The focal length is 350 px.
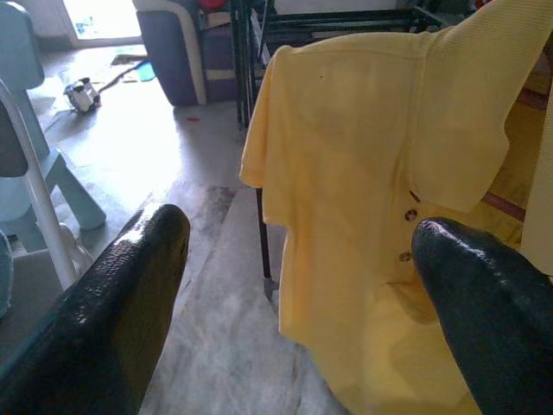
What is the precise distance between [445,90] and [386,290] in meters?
0.231

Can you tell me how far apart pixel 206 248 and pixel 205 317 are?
0.228 m

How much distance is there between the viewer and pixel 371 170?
322 millimetres

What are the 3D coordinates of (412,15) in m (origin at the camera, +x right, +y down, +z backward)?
(0.395, -0.567, -1.056)

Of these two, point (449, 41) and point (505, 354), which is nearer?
point (505, 354)

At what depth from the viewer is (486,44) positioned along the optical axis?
19.7 centimetres

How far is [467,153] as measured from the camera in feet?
0.765

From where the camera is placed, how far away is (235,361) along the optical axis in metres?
0.819

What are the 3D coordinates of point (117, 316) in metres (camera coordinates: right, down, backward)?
(-0.028, 0.019, -0.061)

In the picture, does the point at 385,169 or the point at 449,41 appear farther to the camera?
the point at 385,169

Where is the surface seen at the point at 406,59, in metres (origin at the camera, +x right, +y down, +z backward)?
(0.088, -0.102, -0.247)

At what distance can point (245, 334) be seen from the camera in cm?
86.8

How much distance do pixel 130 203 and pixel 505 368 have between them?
4.201 feet

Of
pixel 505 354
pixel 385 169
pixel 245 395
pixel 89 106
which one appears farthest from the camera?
pixel 89 106

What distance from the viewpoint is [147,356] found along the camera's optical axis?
0.243ft

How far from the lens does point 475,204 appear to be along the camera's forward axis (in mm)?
252

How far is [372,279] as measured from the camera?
39.8 centimetres

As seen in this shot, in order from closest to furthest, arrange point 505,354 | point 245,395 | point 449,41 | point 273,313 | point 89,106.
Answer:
point 505,354, point 449,41, point 245,395, point 273,313, point 89,106

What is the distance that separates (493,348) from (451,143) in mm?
197

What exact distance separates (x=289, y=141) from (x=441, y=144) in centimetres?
16.0

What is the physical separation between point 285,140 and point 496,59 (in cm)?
20.5

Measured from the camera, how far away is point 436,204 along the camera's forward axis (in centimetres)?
27.8

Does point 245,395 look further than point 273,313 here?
No
